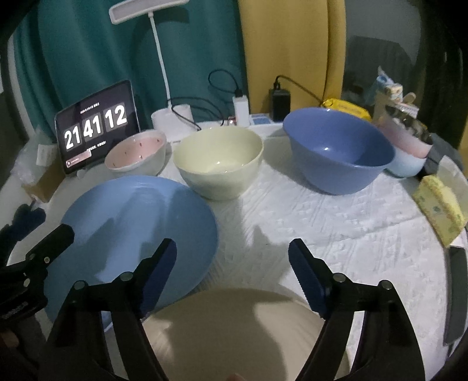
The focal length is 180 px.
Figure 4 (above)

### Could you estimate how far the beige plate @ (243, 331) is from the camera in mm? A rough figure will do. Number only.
122

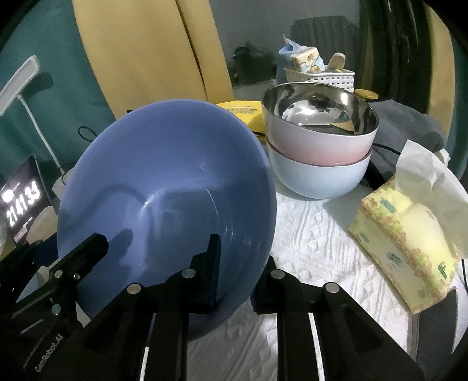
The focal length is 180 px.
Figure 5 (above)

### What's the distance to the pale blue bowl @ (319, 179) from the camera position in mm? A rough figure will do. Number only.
143

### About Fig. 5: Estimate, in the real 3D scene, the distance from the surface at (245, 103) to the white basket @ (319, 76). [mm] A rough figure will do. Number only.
129

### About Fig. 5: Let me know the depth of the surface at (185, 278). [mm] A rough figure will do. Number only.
73

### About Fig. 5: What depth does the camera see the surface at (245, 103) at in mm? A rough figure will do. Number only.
274

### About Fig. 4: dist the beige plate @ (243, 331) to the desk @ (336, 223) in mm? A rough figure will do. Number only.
166

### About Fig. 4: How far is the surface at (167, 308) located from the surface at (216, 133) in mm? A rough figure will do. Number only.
241

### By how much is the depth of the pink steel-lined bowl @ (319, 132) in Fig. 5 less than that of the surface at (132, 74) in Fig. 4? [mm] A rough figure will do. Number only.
228

